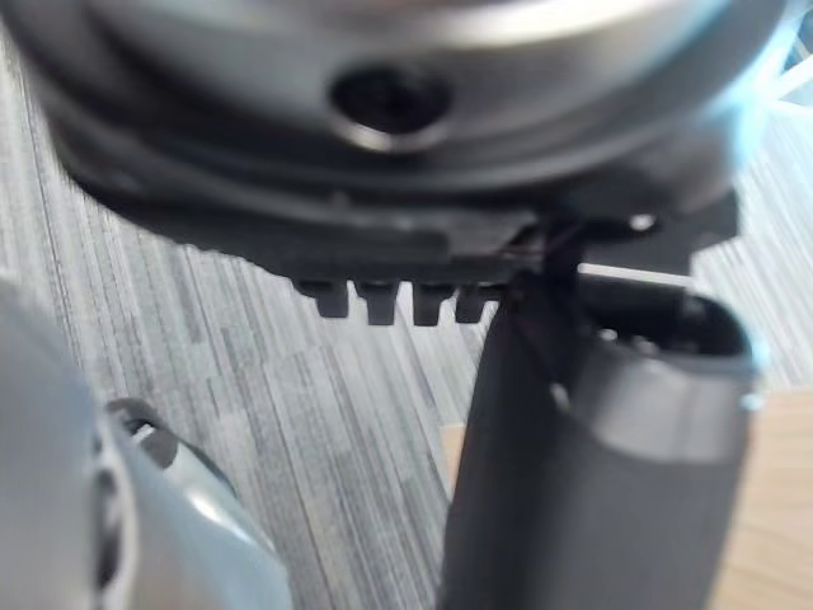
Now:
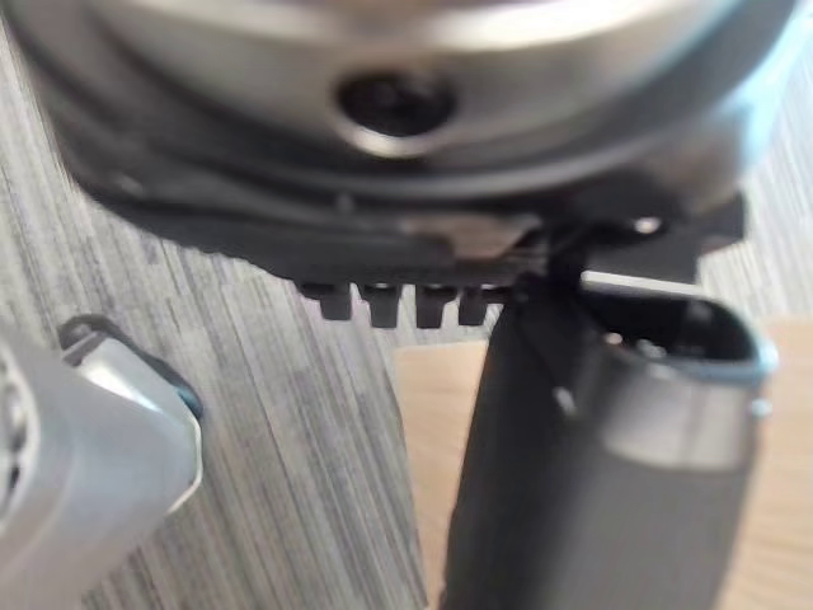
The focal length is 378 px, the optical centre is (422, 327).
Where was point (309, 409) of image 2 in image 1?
[350, 500]
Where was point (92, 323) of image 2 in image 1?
[130, 407]
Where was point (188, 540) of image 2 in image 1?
out of view
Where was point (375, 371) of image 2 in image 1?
[420, 453]
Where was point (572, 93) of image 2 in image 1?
moved
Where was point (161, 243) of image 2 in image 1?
[207, 322]
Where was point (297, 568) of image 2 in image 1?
out of view
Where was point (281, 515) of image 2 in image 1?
out of view
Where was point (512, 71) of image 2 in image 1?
moved
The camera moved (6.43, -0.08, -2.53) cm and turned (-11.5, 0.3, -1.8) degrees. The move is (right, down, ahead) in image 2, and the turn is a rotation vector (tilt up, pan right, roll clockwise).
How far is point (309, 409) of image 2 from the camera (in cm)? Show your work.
In image 1: (350, 500)
Lens distortion: small
Corrected for the turn = (350, 500) rotated by (11.5, -0.3, 1.8) degrees = (349, 413)
Shift in x = 349 − 309 = 40 px
Pixels from centre = 349 − 422 = -73 px
Depth = (focal length × move right − pixels from centre × move ahead) / shift = (378 × 6.43 − (-73) × (-2.53)) / 40 = (2430.54 − 184.69) / 40 = 2245.85 / 40 = 56.1 cm
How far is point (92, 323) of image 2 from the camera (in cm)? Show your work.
In image 1: (130, 407)
Lens distortion: small
Corrected for the turn = (130, 407) rotated by (11.5, -0.3, 1.8) degrees = (131, 321)
Shift in x = 131 − 92 = 39 px
Pixels from centre = 131 − 422 = -291 px
Depth = (focal length × move right − pixels from centre × move ahead) / shift = (378 × 6.43 − (-291) × (-2.53)) / 39 = (2430.54 − 736.23) / 39 = 1694.31 / 39 = 43.4 cm
